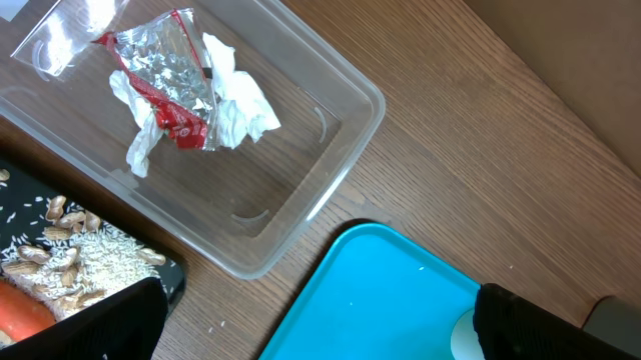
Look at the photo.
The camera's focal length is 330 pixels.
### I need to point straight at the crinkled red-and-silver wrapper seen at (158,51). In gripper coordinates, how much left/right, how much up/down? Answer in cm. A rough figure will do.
It's 14 cm left and 5 cm up.

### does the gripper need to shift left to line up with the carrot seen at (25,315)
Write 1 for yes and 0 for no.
1

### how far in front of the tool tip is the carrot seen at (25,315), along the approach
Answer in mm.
About 132 mm, forward only.

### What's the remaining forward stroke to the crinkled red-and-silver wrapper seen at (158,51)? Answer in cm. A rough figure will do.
22 cm in the pointing direction.

